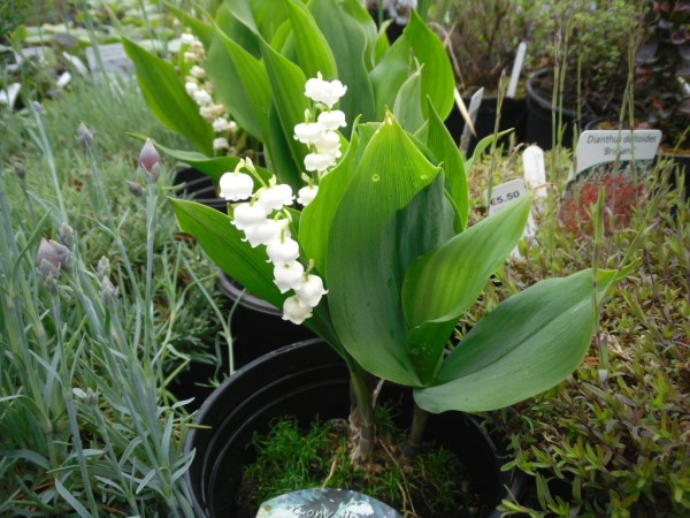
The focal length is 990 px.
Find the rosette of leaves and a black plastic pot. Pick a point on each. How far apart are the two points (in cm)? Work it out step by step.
Rosette of leaves: at (418, 277), depth ≈ 55.2 cm
Black plastic pot: at (489, 120), depth ≈ 117.2 cm
Gap across the image ≈ 21.8 cm
Depth gap = 117.2 − 55.2 = 62.0 cm
Total distance = √(gap across the image² + depth gap²) = √(21.8² + 62.0²) = 65.7 cm
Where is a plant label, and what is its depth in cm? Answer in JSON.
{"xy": [608, 176], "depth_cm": 74.2}
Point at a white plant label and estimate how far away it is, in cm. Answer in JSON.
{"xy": [615, 146], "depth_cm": 72.1}
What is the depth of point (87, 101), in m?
1.10
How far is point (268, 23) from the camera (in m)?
0.83
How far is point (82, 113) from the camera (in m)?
1.08
